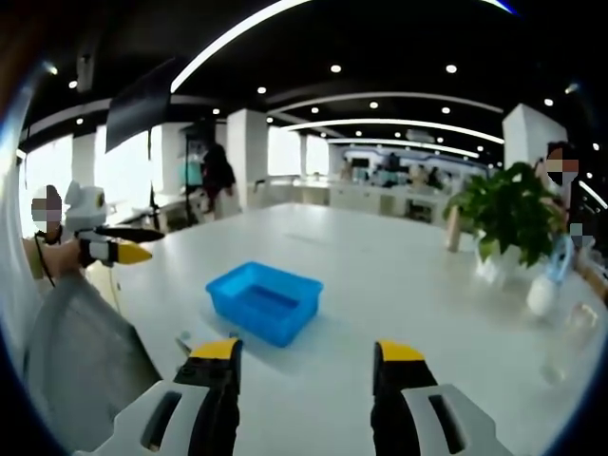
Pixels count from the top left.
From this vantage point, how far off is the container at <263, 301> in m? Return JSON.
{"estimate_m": 0.359}
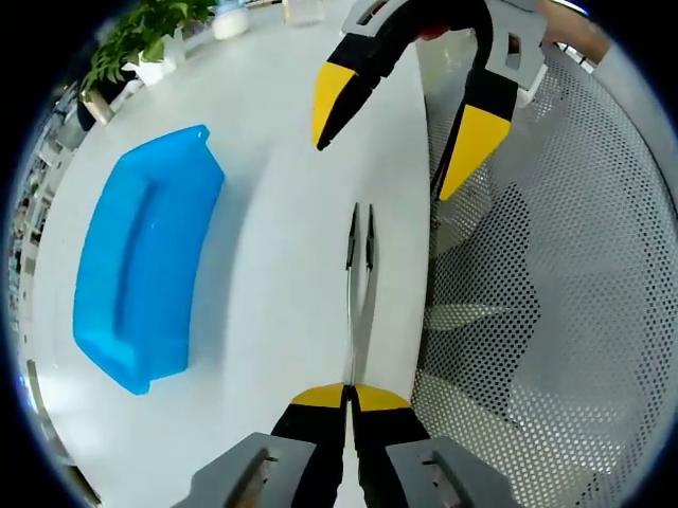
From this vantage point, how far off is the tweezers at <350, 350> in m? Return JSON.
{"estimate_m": 0.131}
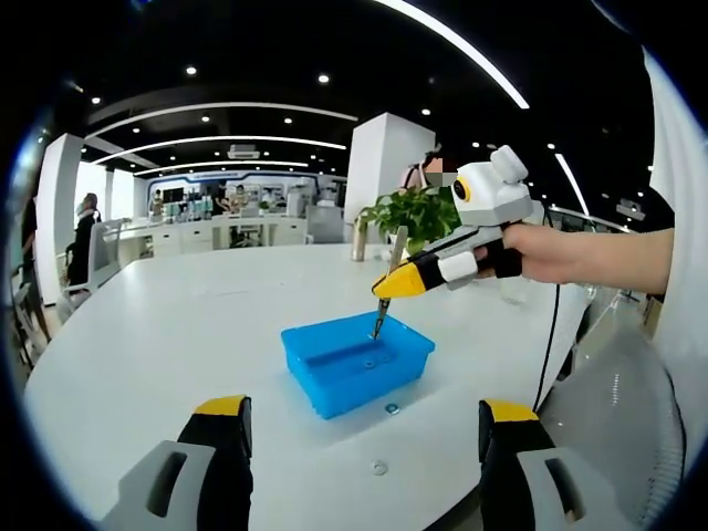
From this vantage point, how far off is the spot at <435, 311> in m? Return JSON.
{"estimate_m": 0.531}
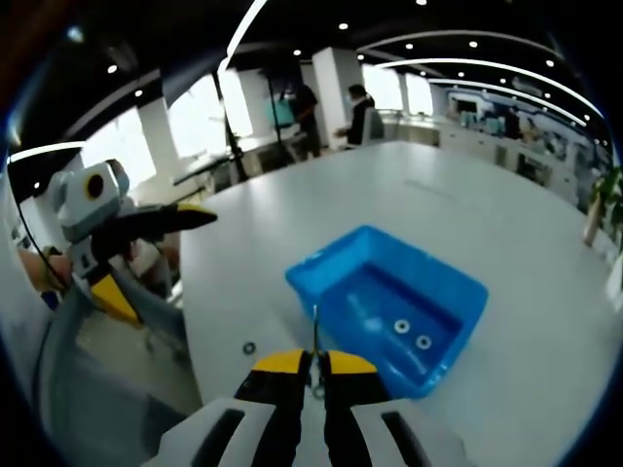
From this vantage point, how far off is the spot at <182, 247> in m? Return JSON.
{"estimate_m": 0.406}
